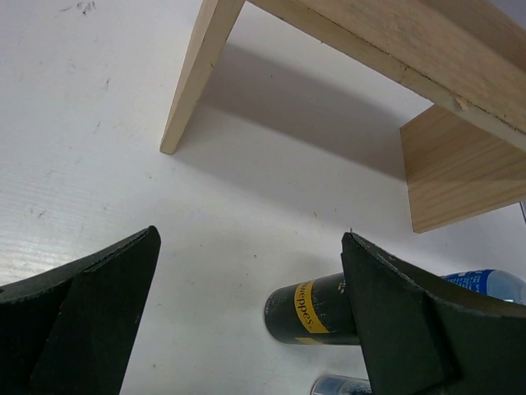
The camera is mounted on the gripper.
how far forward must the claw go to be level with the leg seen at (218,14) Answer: about 0.135 m
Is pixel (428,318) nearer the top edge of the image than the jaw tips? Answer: no
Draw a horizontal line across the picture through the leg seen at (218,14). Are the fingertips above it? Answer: no
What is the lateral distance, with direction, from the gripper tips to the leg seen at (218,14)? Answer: 0.023 m to the left
